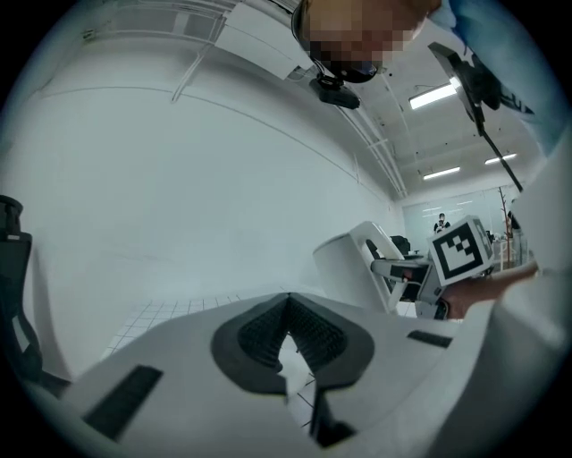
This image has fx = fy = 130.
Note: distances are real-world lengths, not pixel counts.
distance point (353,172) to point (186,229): 91.9 inches
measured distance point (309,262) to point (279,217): 18.7 inches
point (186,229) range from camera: 24.0 inches
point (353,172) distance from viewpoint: 79.2 inches
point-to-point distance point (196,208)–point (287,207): 25.2 inches
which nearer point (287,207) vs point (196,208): point (196,208)
